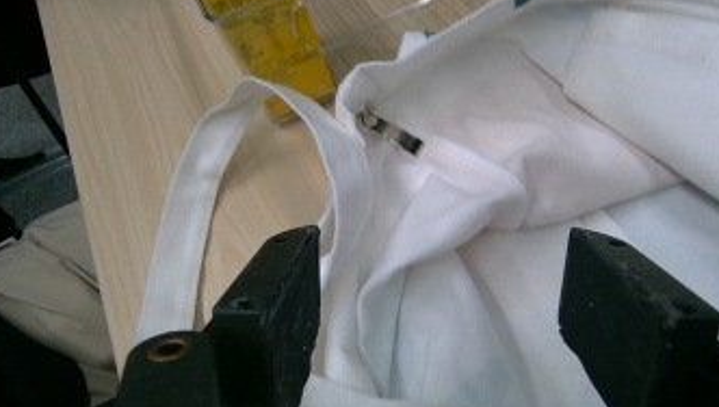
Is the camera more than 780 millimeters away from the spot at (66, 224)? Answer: Nope.
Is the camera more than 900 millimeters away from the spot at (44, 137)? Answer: Yep.
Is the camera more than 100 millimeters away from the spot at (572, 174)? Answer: Yep.
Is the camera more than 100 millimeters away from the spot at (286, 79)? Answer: Yep.
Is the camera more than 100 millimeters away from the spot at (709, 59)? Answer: Yep.
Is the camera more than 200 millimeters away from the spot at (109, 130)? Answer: Yep.
